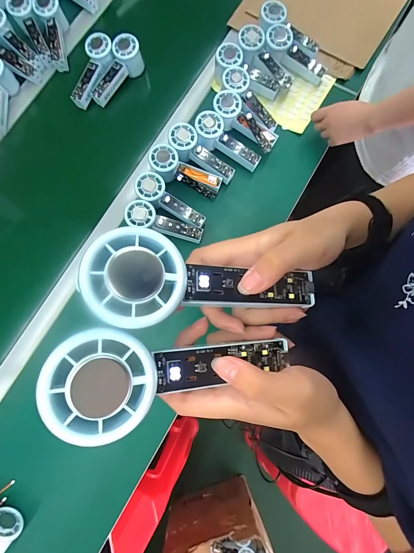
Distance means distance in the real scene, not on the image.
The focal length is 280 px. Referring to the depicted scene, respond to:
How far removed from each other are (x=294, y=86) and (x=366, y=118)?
211 mm

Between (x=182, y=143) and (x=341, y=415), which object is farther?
(x=182, y=143)

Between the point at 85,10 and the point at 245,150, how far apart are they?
0.531 metres

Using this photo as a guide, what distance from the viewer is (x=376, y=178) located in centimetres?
61.2

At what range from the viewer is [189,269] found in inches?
7.11

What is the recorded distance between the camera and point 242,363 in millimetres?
176

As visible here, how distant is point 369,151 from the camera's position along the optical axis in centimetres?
59.1

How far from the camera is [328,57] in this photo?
635 mm

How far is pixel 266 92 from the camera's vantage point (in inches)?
24.11

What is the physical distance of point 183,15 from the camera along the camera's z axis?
115.2 centimetres

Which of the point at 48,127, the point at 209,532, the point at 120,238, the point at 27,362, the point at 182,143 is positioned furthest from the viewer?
the point at 209,532

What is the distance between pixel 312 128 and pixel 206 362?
0.602 metres

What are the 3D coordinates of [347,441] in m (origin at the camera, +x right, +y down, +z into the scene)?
(0.102, 0.120, 0.203)

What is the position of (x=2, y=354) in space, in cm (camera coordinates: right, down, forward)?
(-63.2, 24.1, 86.5)

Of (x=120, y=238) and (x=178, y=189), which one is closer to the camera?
(x=120, y=238)

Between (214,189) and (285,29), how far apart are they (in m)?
0.381

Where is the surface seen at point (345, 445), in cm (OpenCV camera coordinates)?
(10.2, 12.4, 20.5)

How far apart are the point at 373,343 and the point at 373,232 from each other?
4.06 inches

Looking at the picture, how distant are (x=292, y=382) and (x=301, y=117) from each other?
64.4 centimetres

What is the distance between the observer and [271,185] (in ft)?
2.302

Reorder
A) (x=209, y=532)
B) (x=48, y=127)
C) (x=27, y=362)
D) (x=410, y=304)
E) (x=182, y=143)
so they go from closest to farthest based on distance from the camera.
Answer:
(x=410, y=304)
(x=182, y=143)
(x=27, y=362)
(x=48, y=127)
(x=209, y=532)

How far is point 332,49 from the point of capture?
1486mm

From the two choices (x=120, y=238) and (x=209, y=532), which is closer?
(x=120, y=238)
